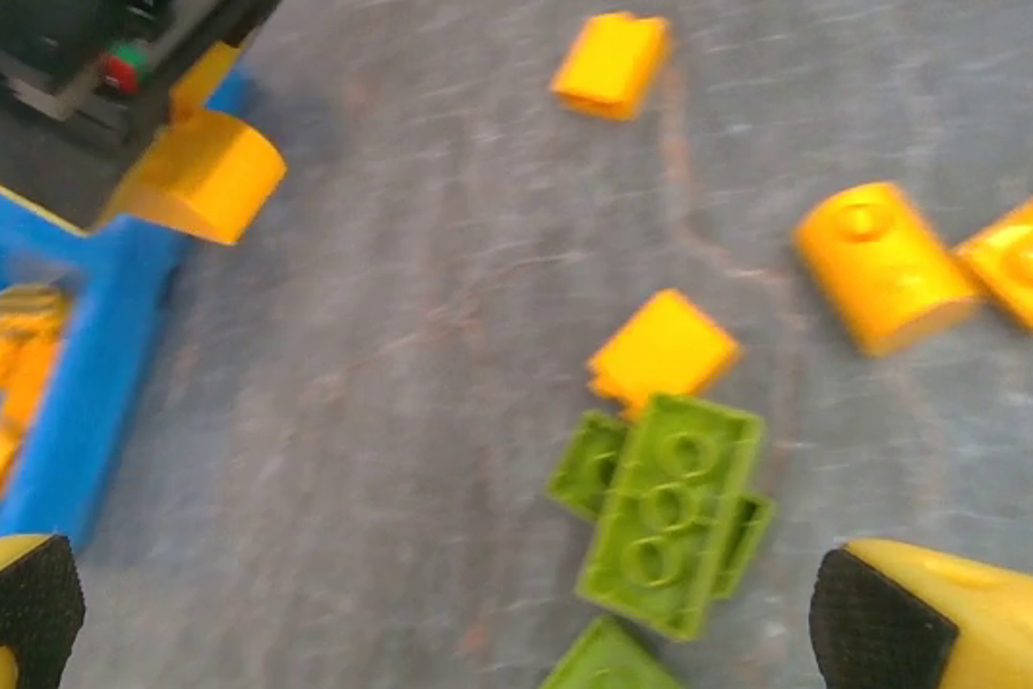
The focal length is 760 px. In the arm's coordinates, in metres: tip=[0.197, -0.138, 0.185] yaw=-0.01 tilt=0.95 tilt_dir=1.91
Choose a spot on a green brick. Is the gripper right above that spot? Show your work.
Green brick: at (583, 477)
Where the gripper would land: (678, 600)
Error right in the picture ≈ -0.030 m
Error up in the picture ≈ 0.040 m
Picture right, in the arm's axes = (cos(yaw), sin(yaw)) = (cos(-0.01), sin(-0.01)) = (1.000, -0.010)
Picture up, in the arm's axes = (-sin(yaw), cos(yaw)) = (0.010, 1.000)
Move = error right × picture right + error up × picture up = -0.030 × (1.000, -0.010) + 0.040 × (0.010, 1.000) = (-0.030, 0.040) m
New position = tip + move = (0.197, -0.138) + (-0.030, 0.040) = (0.167, -0.098) m
Distance to move = √((-0.030)² + 0.040²) = 0.050 m
Lined up (within 0.02 m)? 0.050 ≥ 0.02, so no
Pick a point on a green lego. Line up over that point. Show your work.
Green lego: at (689, 453)
Where the gripper would land: (678, 600)
Error right in the picture ≈ 0.008 m
Error up in the picture ≈ 0.039 m
Picture right, in the arm's axes = (cos(yaw), sin(yaw)) = (cos(-0.01), sin(-0.01)) = (1.000, -0.010)
Picture up, in the arm's axes = (-sin(yaw), cos(yaw)) = (0.010, 1.000)
Move = error right × picture right + error up × picture up = 0.008 × (1.000, -0.010) + 0.039 × (0.010, 1.000) = (0.008, 0.039) m
New position = tip + move = (0.197, -0.138) + (0.008, 0.039) = (0.205, -0.099) m
Distance to move = √(0.008² + 0.039²) = 0.040 m
Already lined up (within 0.02 m)? 0.040 ≥ 0.02, so no
